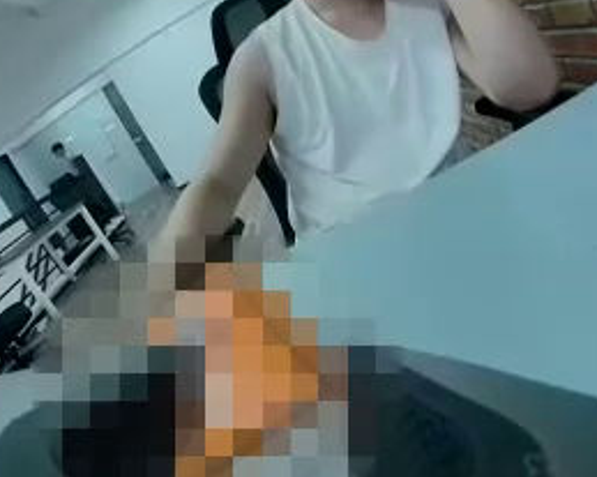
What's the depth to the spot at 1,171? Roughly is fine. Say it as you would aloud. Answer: three hundred eighty-one centimetres
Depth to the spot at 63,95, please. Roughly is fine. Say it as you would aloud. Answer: three hundred eighty-one centimetres
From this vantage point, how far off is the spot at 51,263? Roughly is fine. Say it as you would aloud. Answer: three hundred six centimetres
